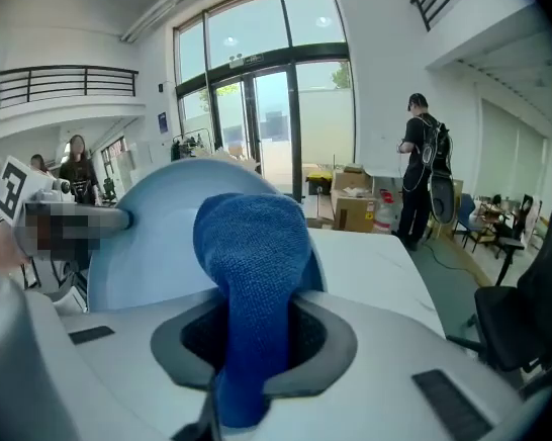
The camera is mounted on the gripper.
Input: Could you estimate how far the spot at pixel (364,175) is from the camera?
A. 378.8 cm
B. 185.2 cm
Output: B
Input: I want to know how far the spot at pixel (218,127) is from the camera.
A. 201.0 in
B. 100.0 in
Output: B
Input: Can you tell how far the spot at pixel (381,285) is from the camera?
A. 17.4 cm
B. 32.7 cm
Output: B
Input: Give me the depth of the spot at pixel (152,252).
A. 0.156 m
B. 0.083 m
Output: A
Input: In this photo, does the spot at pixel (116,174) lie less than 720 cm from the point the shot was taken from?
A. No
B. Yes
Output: B
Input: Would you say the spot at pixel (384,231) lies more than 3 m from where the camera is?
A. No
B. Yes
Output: A
